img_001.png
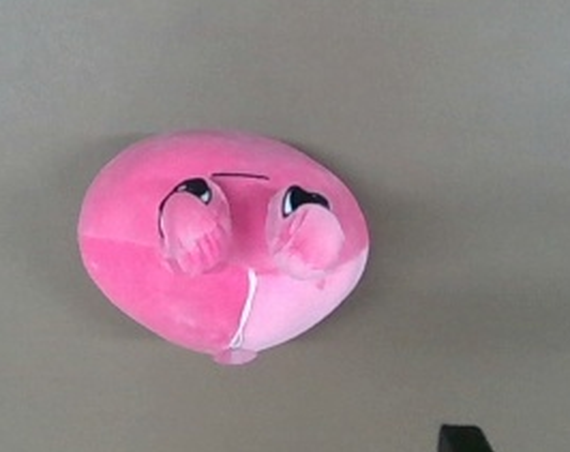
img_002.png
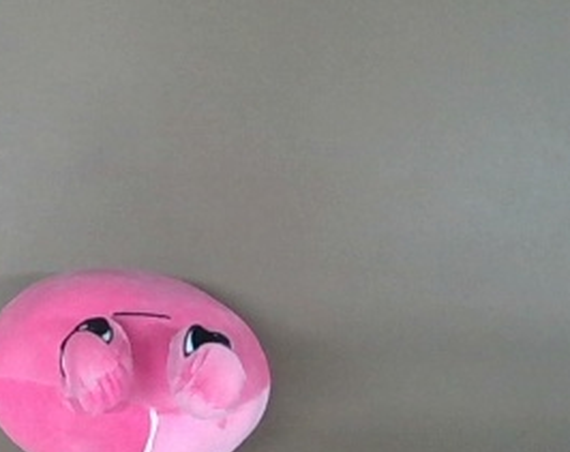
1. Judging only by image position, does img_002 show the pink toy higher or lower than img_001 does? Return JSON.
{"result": "lower"}
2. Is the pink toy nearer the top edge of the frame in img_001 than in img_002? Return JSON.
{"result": "yes"}
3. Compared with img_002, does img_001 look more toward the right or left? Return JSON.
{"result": "left"}
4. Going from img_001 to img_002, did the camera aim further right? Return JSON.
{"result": "yes"}
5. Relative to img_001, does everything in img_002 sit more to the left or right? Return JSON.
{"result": "left"}
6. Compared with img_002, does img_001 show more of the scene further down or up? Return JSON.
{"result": "down"}
